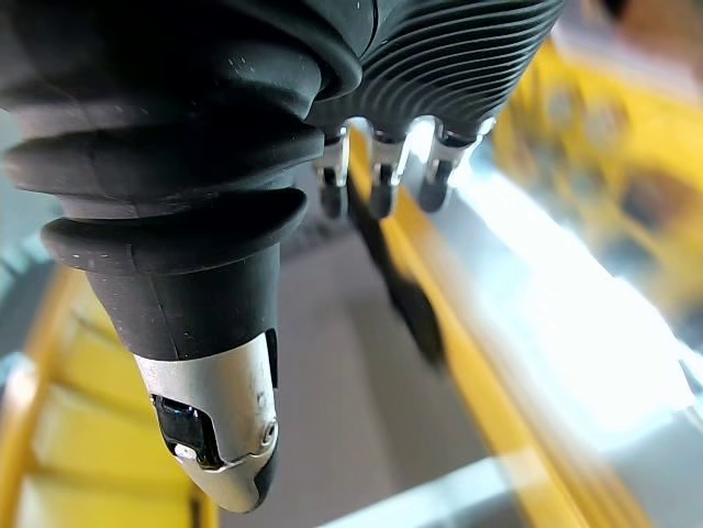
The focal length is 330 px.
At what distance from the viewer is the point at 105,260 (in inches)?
2.17

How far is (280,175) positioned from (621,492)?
1.410ft

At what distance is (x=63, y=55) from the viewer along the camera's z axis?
0.040 meters

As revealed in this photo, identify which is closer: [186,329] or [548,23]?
[186,329]

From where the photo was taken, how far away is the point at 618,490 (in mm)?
310

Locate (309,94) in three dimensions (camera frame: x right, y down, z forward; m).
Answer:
(-0.006, -0.034, 0.062)

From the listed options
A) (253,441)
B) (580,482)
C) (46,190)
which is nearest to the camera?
(46,190)

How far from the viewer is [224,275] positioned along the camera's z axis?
0.062 m

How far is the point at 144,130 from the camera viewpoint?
0.155ft

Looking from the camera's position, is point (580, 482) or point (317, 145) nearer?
point (317, 145)

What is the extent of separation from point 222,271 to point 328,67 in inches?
1.67

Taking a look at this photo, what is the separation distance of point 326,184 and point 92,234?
0.118m

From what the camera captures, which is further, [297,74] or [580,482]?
[580,482]

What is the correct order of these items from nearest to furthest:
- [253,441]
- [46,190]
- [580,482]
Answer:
[46,190] < [253,441] < [580,482]

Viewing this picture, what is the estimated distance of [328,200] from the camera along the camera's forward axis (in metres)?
0.166

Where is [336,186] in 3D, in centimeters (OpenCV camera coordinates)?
(-0.3, -4.4, 16.1)

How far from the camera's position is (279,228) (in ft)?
0.208

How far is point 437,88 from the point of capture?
9.9 cm

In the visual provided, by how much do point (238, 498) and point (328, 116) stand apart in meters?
0.111

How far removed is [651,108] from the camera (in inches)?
21.53

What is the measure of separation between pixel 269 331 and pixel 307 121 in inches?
2.83

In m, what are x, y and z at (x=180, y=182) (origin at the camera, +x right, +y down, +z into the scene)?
(-0.024, -0.014, 0.049)

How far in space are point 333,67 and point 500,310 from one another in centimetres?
44.5
